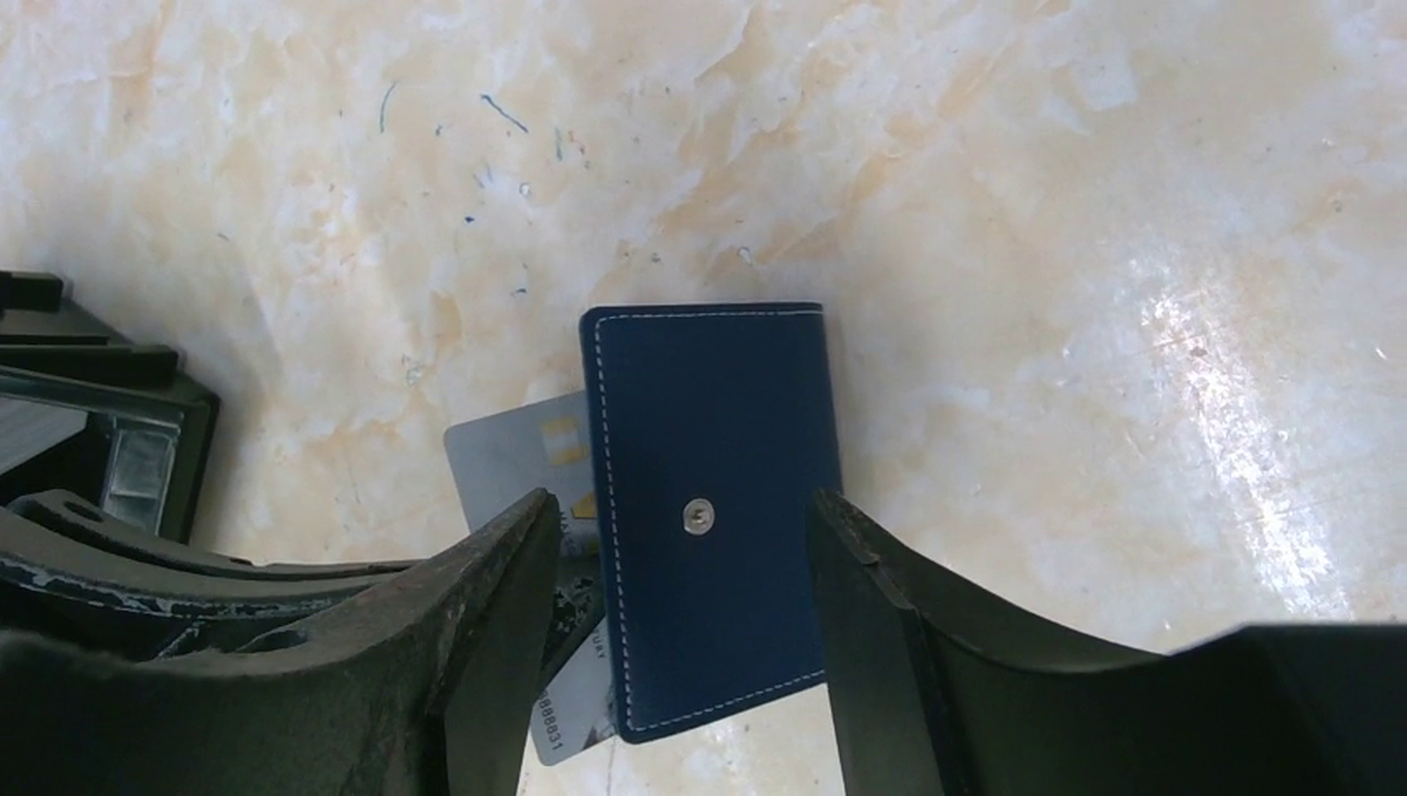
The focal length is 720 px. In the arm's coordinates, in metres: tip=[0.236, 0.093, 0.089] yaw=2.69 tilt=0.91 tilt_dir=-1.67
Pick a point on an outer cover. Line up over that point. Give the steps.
Outer cover: pixel (705, 373)
Spot straight below the gripper: (736, 483)
Error right in the picture ≈ -0.006 m
Error up in the picture ≈ 0.027 m
Picture right, in the arm's axes = (cos(yaw), sin(yaw)) = (cos(2.69), sin(2.69)) = (-0.900, 0.436)
Picture up, in the arm's axes = (-sin(yaw), cos(yaw)) = (-0.436, -0.900)
Move = error right × picture right + error up × picture up = -0.006 × (-0.900, 0.436) + 0.027 × (-0.436, -0.900) = (-0.006, -0.027) m
Target = tip + move = (0.236, 0.093) + (-0.006, -0.027) = (0.230, 0.066) m
Length of the move = √((-0.006)² + (-0.027)²) = 0.028 m
Lined up already (within 0.02 m)? 0.028 ≥ 0.02, so no
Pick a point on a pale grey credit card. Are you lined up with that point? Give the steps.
Pale grey credit card: pixel (520, 451)
Spot straight below the gripper: (736, 483)
Error right in the picture ≈ -0.043 m
Error up in the picture ≈ 0.008 m
Picture right, in the arm's axes = (cos(yaw), sin(yaw)) = (cos(2.69), sin(2.69)) = (-0.900, 0.436)
Picture up, in the arm's axes = (-sin(yaw), cos(yaw)) = (-0.436, -0.900)
Move = error right × picture right + error up × picture up = -0.043 × (-0.900, 0.436) + 0.008 × (-0.436, -0.900) = (0.035, -0.026) m
Target = tip + move = (0.236, 0.093) + (0.035, -0.026) = (0.271, 0.067) m
Length of the move = √(0.035² + (-0.026)²) = 0.044 m
Lined up (within 0.02 m)? 0.044 ≥ 0.02, so no
